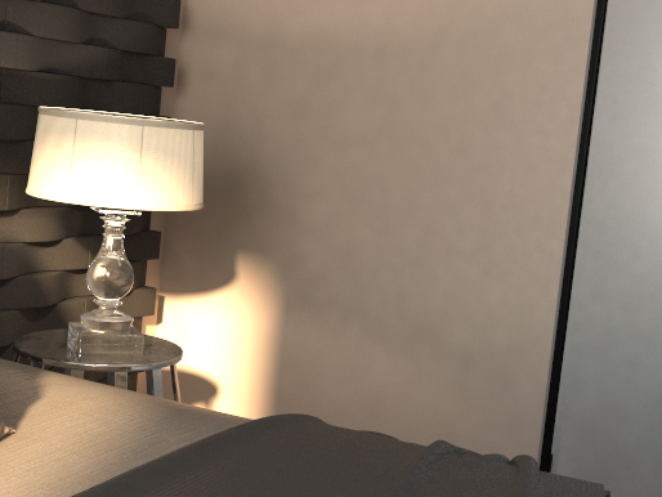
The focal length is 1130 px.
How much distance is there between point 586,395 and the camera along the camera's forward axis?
3.57 metres

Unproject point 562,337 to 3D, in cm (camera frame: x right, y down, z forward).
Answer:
(74, 29, 359)

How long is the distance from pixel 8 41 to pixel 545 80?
1596 millimetres

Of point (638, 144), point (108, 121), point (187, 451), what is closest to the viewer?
point (187, 451)

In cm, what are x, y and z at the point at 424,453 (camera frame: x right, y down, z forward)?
(15, 33, 183)

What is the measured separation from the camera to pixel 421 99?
3.70m

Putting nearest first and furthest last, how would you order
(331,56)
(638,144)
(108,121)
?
(108,121) < (638,144) < (331,56)

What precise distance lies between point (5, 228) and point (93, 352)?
54 cm

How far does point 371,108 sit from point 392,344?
0.79 metres

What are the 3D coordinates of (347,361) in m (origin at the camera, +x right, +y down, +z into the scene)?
(0.06, 0.38, 3.88)

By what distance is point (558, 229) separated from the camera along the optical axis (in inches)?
139

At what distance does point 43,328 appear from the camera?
3.53 meters

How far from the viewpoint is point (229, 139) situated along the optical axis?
4.03m

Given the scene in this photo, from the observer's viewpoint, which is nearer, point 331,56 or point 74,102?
point 74,102

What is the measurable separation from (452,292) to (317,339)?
527mm

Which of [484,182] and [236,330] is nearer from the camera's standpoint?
[484,182]

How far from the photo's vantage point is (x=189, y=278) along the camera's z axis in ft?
13.6

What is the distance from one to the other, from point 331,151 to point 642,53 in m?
1.08

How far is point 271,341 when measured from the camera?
13.1ft

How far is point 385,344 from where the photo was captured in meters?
3.81

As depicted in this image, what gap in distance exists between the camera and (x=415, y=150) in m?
3.72

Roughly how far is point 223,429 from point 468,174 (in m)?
1.88

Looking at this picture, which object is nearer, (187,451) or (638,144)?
(187,451)
